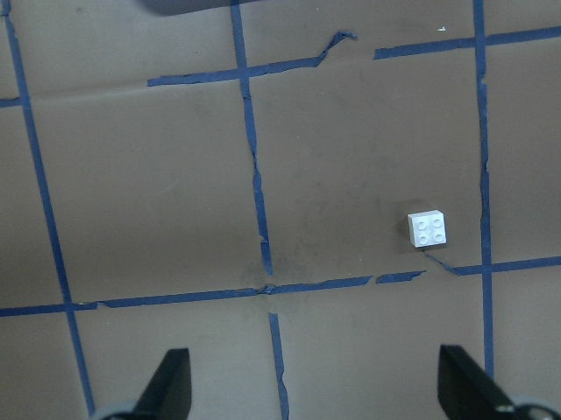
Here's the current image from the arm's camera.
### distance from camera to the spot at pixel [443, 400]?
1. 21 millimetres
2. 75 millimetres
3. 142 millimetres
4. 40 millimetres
3. 142 millimetres

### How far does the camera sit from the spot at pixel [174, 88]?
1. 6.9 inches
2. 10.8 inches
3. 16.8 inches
3. 16.8 inches

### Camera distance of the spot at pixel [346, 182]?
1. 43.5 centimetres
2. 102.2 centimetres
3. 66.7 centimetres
1. 43.5 centimetres

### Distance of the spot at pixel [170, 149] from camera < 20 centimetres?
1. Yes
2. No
2. No

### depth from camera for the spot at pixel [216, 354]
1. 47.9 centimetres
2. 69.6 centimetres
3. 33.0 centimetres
1. 47.9 centimetres

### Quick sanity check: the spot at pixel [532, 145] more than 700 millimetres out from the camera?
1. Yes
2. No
2. No

